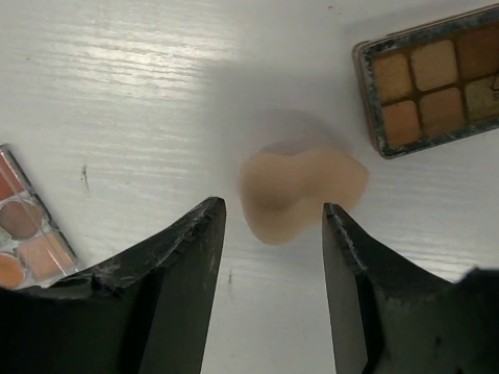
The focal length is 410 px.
Query: The peach egg-shaped sponge and the brown palette at (469, 74): which one is closer to the gripper's fingertips?
Result: The peach egg-shaped sponge
Query: Is the peach palette at (10, 244) inside the sphere of radius 0.29m centered on the gripper fingertips? True or false?
Result: True
